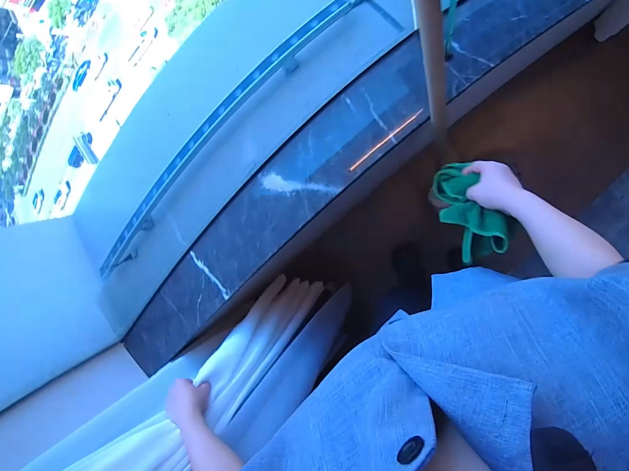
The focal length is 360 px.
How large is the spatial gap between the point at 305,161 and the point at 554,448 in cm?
60.9

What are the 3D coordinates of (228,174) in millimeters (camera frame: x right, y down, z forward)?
(-183, -127, 726)

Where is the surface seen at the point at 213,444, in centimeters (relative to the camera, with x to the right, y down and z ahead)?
(-15.9, 29.3, 43.0)

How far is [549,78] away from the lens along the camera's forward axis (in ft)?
3.44

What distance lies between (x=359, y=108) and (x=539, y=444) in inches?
23.71

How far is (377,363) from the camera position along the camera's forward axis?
0.26m

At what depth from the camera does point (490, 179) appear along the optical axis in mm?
465

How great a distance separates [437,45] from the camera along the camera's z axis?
0.37 m

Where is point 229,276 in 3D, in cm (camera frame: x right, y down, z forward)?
(-18.6, 8.7, 75.2)

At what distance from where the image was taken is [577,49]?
36.81 inches

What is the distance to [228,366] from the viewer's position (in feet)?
2.22

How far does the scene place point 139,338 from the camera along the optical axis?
89.4cm

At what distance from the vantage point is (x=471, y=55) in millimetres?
536

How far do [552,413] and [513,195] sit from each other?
356 millimetres

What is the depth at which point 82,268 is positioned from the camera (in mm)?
1001
